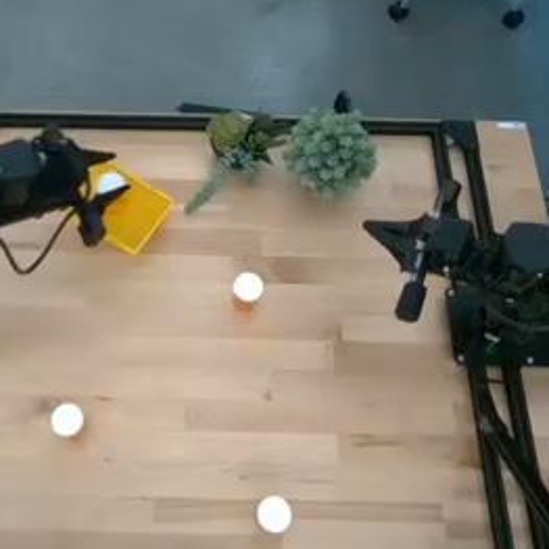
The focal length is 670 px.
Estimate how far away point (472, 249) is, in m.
0.816
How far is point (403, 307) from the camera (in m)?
0.811
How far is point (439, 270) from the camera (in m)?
0.778
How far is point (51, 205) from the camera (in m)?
0.923
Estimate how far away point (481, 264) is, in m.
0.809
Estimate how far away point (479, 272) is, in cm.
81.1
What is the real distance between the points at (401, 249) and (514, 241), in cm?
13.8
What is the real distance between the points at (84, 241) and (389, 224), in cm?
41.6
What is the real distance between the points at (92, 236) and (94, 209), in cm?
3.8
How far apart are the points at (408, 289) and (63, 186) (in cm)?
46.1
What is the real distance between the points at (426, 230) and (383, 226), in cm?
5.4
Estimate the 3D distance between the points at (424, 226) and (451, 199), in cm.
4.7
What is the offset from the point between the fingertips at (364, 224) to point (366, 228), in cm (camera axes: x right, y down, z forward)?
0.1, 0.6, -0.8
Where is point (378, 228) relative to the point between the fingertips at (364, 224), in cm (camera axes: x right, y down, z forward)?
1.8, 0.6, -0.4
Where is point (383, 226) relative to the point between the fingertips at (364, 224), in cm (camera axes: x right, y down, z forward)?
2.0, 0.3, -1.4
